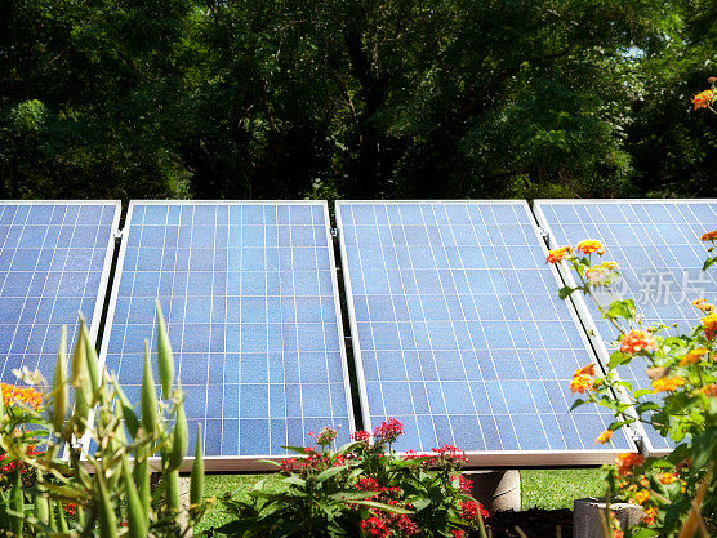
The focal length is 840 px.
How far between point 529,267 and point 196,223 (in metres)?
3.04

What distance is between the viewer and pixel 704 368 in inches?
137

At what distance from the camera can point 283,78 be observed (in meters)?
19.3

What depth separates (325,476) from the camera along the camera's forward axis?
426 cm

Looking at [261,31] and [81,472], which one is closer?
[81,472]

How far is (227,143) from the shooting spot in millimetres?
20670

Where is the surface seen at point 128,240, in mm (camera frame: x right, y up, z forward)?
(-2031, 249, 7424)

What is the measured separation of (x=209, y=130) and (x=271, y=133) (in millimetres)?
2645

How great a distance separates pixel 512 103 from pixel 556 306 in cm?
1184

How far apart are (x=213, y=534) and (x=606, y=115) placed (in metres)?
17.4

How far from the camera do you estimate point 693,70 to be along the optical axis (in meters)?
21.8

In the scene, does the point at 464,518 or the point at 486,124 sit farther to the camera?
the point at 486,124

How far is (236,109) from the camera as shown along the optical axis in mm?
20609

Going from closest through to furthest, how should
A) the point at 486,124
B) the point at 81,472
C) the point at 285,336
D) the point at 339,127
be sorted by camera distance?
1. the point at 81,472
2. the point at 285,336
3. the point at 486,124
4. the point at 339,127

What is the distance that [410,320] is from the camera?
21.6 ft

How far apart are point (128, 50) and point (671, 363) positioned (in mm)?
18303

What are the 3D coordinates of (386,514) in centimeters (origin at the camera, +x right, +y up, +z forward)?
(15, -132, 452)

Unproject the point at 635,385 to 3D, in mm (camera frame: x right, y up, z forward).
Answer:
(1959, -823, 5934)

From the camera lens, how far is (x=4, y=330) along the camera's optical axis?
628 cm

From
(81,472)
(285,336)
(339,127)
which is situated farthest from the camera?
(339,127)

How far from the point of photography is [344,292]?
7.15 m

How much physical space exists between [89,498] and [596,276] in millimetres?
2702

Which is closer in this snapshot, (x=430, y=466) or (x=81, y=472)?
(x=81, y=472)
